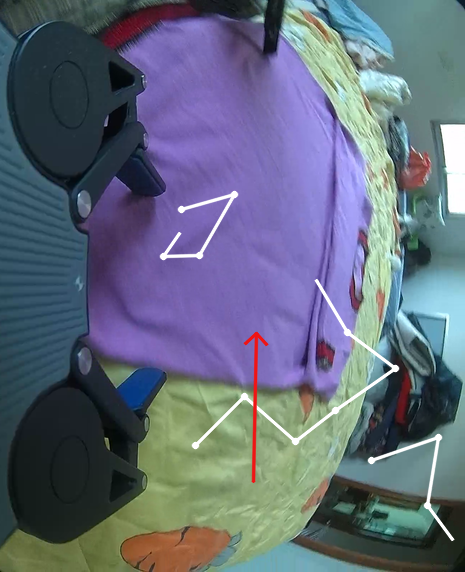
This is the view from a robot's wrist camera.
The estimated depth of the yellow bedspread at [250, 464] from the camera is 25 centimeters.
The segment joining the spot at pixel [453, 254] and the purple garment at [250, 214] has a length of 349 centimeters.
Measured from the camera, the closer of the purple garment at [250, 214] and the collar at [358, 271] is the purple garment.
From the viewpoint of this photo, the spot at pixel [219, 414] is 21 centimeters away.
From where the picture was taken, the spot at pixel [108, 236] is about 14 centimeters away.
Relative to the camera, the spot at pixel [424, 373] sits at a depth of 155 centimeters.
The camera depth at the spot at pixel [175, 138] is 16 centimeters.
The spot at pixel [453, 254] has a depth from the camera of 236 centimeters.
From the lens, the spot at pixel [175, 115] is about 16 centimeters away.
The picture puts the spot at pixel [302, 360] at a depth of 32 centimeters.
